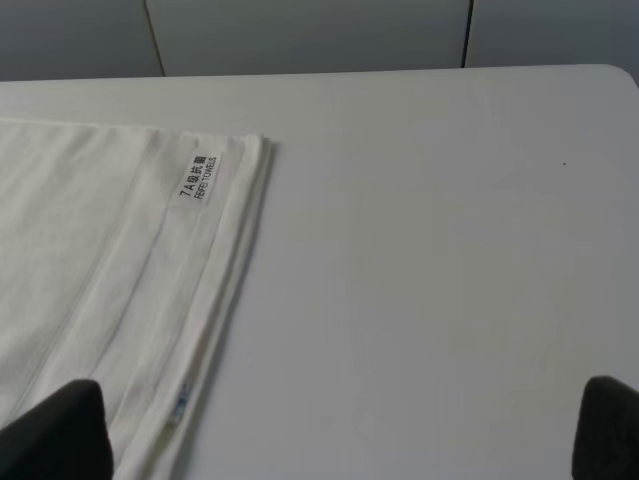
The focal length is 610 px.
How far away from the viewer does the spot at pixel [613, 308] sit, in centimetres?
42.0cm

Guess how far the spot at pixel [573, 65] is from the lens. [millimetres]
610mm

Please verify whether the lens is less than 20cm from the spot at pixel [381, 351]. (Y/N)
N

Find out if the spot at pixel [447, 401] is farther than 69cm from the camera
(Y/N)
N

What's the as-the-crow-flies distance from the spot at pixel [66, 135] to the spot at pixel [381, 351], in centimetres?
35.8cm

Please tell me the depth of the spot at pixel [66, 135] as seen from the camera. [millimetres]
562mm

